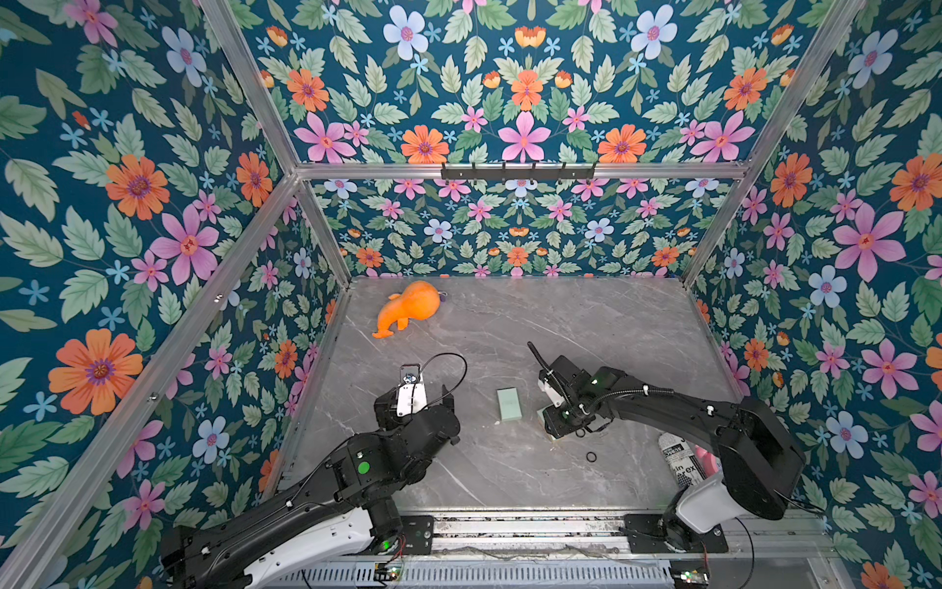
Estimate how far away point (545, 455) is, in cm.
86.5
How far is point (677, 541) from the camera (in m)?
0.664
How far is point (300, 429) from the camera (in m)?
0.925
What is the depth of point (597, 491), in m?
0.812
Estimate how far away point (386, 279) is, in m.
1.252
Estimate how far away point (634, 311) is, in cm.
114.6
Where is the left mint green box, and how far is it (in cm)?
(508, 401), 92.0 cm
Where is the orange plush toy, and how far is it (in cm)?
(419, 301), 108.2 cm
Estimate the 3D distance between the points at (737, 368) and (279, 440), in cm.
126.7
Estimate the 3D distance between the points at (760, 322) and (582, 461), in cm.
59.6
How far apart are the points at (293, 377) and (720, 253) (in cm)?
130.0
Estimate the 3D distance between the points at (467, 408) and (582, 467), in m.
0.313
